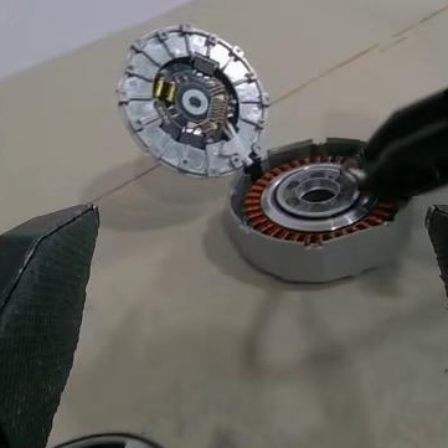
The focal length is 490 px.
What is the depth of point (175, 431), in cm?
18.4
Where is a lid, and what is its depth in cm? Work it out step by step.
Location: (191, 96)
Edge pixels: (173, 167), (214, 34)
Size in the image = √((214 - 173)² + (167 - 34)²) = 139 px
Real size ≈ 7.2 cm
Depth = focal length · real size / size in the image = 490 · 7.2 / 139 = 25.4 cm
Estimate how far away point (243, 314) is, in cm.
22.6
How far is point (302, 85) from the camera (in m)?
0.429
